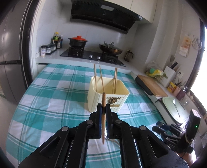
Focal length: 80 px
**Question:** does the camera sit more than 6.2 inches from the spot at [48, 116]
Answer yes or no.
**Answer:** Yes.

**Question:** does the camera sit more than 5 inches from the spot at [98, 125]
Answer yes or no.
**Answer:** No.

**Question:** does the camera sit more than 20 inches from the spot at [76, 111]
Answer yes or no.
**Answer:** No.

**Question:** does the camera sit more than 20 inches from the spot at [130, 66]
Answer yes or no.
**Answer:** Yes.

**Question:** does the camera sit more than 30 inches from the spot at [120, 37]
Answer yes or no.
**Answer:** Yes.

